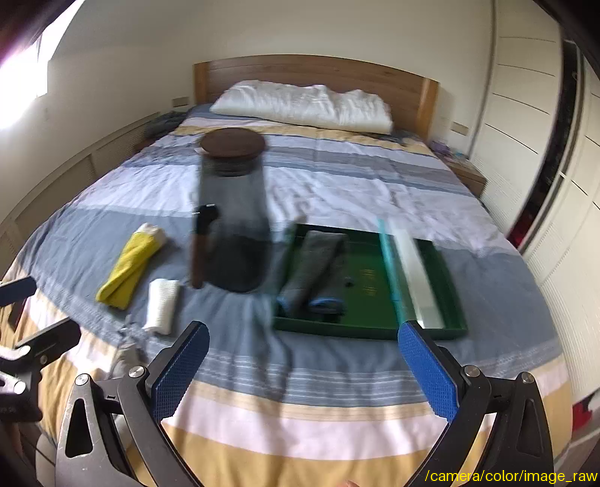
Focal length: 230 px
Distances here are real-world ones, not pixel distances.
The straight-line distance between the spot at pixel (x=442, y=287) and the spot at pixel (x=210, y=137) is 0.477 meters.
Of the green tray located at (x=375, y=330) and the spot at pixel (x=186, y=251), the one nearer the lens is the green tray located at (x=375, y=330).
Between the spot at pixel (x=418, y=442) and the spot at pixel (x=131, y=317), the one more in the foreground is the spot at pixel (x=418, y=442).
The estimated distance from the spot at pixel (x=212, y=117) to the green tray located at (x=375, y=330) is 1.513 meters.
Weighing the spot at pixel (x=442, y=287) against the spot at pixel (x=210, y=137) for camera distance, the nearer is the spot at pixel (x=210, y=137).
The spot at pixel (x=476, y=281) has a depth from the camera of 0.447 meters.
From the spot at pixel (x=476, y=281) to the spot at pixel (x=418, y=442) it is 0.393 meters.
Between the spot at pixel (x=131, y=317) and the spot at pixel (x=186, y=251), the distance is 0.184 meters.
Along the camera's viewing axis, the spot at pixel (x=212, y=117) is 1.230 meters out.
